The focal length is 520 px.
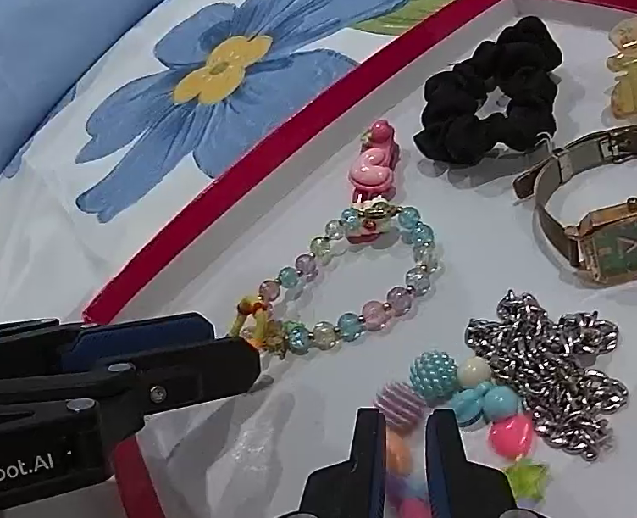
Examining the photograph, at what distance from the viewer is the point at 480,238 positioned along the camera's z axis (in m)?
0.17

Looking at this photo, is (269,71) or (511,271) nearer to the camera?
(511,271)

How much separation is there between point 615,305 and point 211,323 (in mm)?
153

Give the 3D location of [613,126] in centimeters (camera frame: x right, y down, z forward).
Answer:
(11.2, -5.3, 17.4)

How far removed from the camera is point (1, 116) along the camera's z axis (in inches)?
18.91

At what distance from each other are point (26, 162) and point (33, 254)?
0.19 meters

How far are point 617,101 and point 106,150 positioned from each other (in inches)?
13.64

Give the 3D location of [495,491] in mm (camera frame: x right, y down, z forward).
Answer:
(32, 43, 85)

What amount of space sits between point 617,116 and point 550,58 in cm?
4.0

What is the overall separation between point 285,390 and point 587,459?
10.1 centimetres

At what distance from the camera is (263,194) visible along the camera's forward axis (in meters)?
0.24

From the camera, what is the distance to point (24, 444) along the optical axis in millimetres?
92

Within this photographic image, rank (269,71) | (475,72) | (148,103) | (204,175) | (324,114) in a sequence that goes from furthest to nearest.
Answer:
(148,103)
(269,71)
(204,175)
(324,114)
(475,72)

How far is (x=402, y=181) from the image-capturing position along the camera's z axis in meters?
0.21

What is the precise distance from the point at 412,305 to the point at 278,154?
0.363 ft

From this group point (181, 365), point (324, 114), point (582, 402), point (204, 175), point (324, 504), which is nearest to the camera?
point (324, 504)

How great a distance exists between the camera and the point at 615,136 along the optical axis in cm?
15.8

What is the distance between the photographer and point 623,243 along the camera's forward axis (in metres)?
0.13

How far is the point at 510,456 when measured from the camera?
120 mm

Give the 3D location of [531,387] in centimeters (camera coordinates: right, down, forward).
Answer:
(5.6, 3.4, 12.8)

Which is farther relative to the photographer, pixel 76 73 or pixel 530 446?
pixel 76 73

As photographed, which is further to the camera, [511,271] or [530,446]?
[511,271]

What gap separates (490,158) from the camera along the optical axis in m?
0.19
